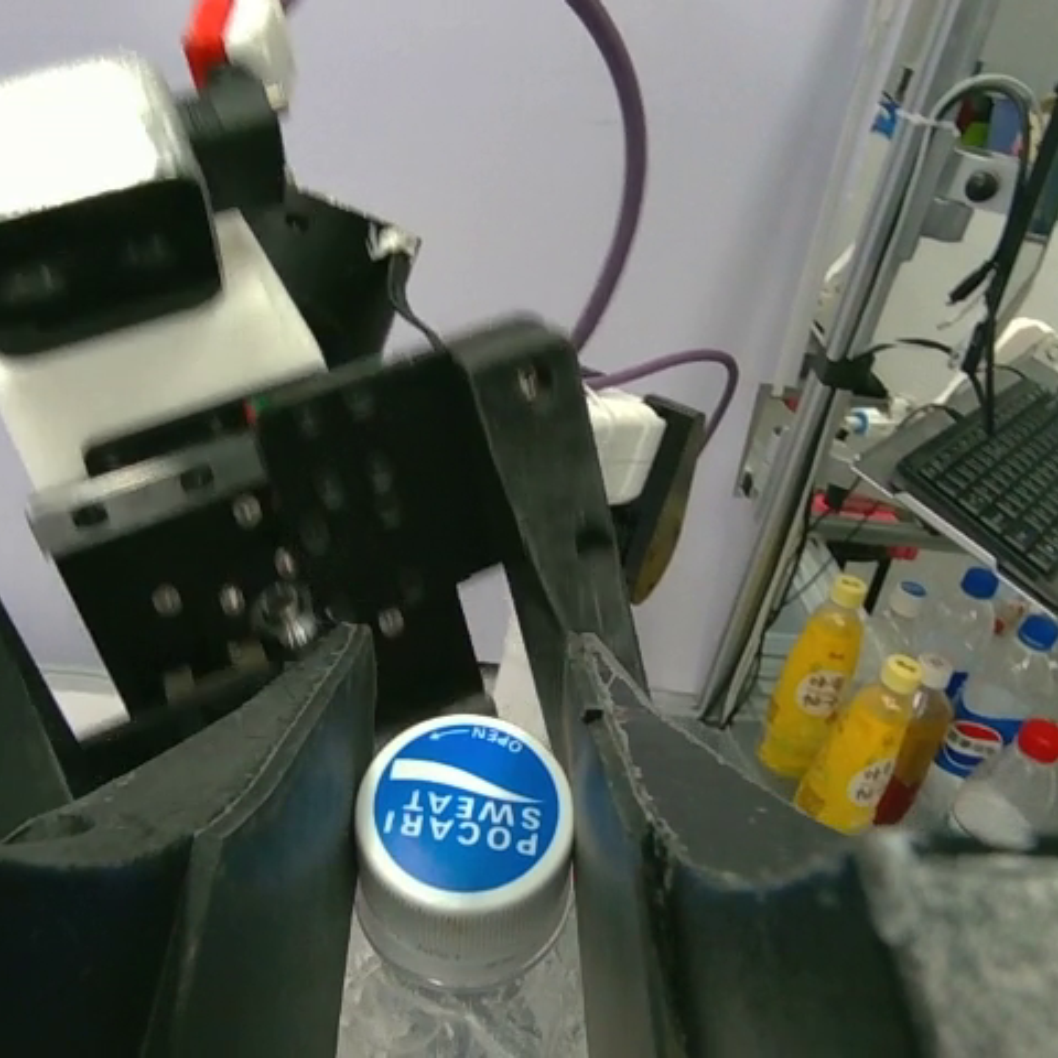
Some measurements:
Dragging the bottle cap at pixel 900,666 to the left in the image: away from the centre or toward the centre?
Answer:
toward the centre
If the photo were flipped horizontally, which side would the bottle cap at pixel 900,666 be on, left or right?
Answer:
left
